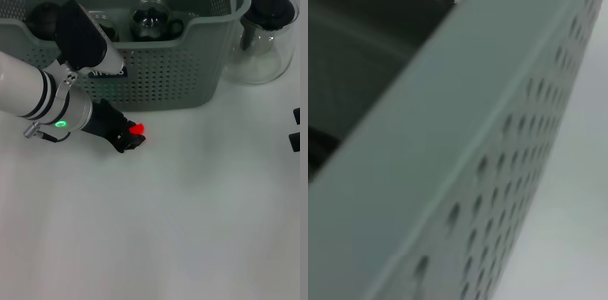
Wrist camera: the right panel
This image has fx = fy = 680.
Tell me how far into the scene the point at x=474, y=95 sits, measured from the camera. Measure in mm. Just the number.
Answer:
63
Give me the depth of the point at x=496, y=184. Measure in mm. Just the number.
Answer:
124
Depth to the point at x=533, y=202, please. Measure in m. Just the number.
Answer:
0.243
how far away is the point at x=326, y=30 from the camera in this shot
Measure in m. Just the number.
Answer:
0.282
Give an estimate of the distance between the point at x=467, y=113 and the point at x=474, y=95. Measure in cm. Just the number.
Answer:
0.2
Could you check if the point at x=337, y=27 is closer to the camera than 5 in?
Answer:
no
